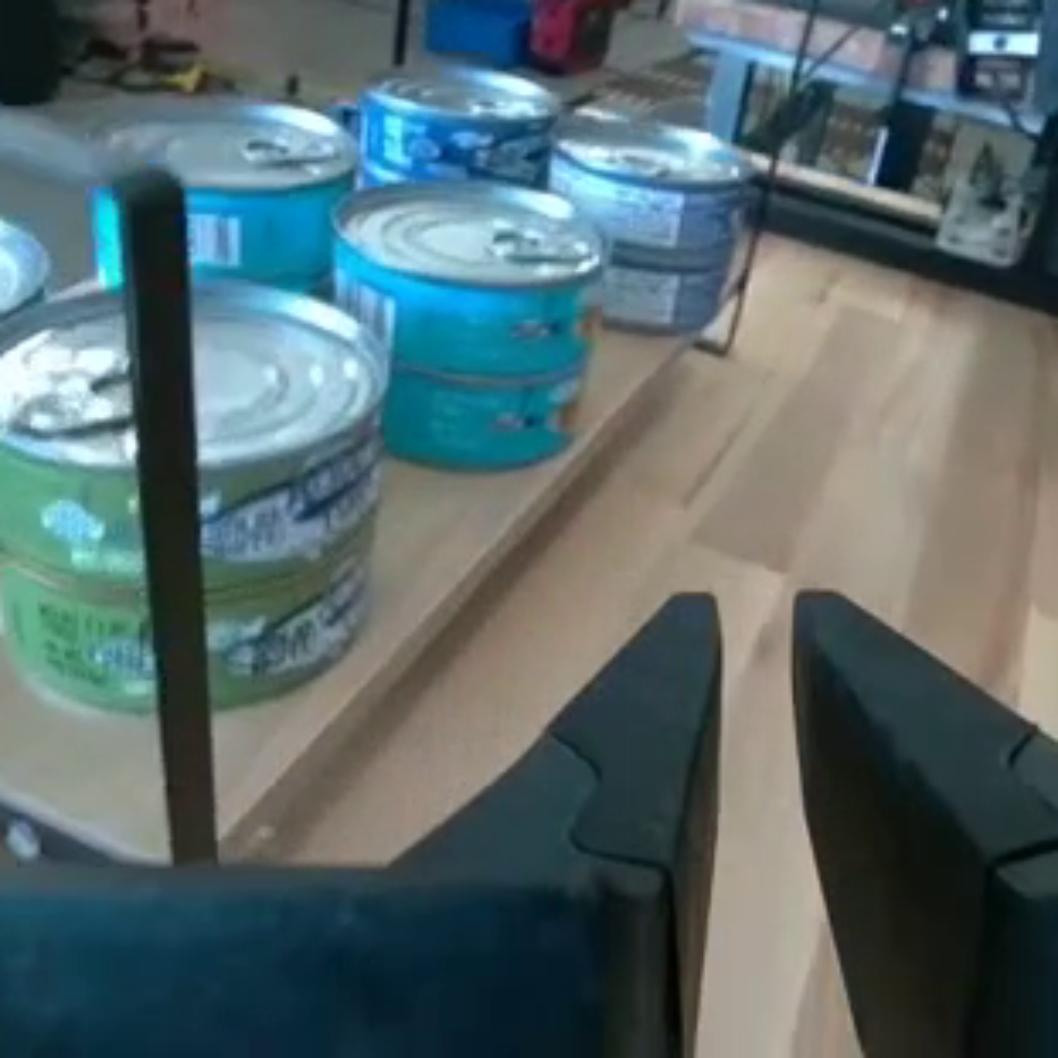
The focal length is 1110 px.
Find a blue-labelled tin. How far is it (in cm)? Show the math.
Position in the image: (471, 256)
Edges: (335, 280), (593, 280)
Apparent size = 593 - 335 = 258 px
True size ≈ 7.5 cm
Distance from the camera = focal length × true size / apparent size = 1110 × 7.5 / 258 = 32.3 cm
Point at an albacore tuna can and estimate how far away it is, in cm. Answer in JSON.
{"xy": [260, 158], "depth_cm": 36.6}
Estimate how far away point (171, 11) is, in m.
4.270
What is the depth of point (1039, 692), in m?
0.370
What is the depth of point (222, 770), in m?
0.228
